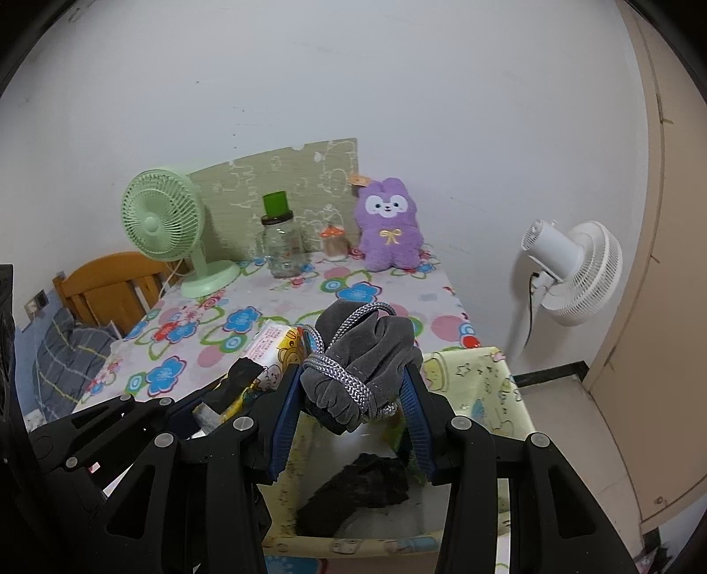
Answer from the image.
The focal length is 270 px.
Input: Shove the purple plush bunny at (391, 238) toward the green fan at (163, 216): does it go right or left in this picture?
Output: left
Input: If the green fan at (163, 216) slid into the purple plush bunny at (391, 238), which way would the purple plush bunny at (391, 238) get knocked from the camera's view, left or right?
Output: right
Input: With the grey drawstring pouch at (352, 377) in the right hand and the purple plush bunny at (391, 238) in the left, each pinched across its width, which hand has the smaller gap between its fingers, left arm or right arm?
Output: right arm
Input: With only a small cloth at hand, which would be harder to cover completely, the purple plush bunny at (391, 238) or the grey drawstring pouch at (352, 377)?
Output: the purple plush bunny
Input: Once the picture is rotated 180 degrees, which would have the larger top-origin y pixel value, the purple plush bunny at (391, 238) or the grey drawstring pouch at (352, 377)?
Output: the purple plush bunny
